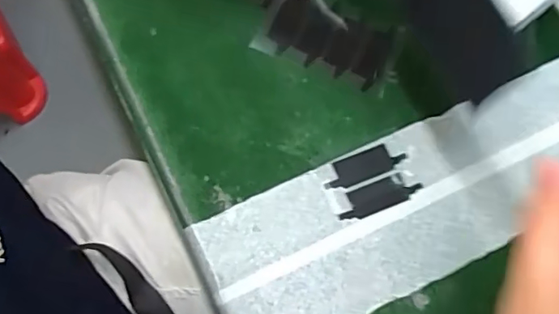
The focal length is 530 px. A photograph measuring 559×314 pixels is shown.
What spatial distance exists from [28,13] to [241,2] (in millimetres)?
937

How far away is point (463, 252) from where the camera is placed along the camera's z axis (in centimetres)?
32.4

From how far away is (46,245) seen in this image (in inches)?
13.47

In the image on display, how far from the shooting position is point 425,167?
0.340 meters

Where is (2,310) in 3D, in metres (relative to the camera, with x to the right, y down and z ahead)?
(-0.144, 0.080, 0.275)

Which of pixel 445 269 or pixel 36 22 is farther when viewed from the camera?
pixel 36 22

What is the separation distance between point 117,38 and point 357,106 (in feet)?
0.554

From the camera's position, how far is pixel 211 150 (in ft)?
1.104

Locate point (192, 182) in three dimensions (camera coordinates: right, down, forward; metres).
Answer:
(-0.054, 0.016, 0.331)

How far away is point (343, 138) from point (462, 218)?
0.088 meters

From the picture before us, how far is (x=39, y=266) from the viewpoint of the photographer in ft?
1.045

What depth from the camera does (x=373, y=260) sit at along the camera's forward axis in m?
0.320

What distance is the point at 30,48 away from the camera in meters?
1.138

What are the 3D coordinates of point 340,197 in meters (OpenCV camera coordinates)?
(0.038, 0.025, 0.332)

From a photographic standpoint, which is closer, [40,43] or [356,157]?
[356,157]

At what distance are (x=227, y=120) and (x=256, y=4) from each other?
9.0 centimetres

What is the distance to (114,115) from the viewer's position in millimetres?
1162

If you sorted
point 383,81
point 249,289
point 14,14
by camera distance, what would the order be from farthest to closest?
point 14,14
point 383,81
point 249,289

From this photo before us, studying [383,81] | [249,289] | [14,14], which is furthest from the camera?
[14,14]

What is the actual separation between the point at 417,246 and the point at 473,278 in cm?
3.7

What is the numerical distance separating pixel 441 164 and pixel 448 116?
33 millimetres

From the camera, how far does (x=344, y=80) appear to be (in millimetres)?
360

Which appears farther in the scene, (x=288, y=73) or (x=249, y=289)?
(x=288, y=73)
